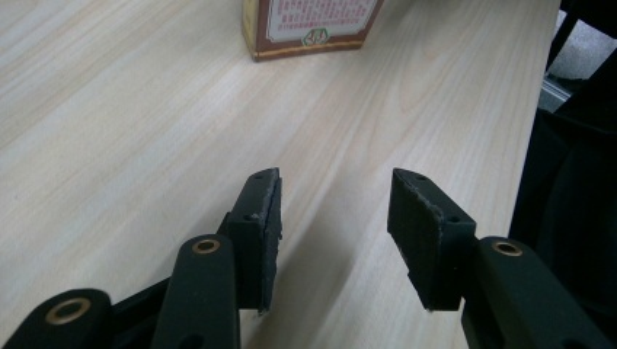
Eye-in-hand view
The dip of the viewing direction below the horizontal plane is 63°.
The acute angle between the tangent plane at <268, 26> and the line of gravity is 6°.
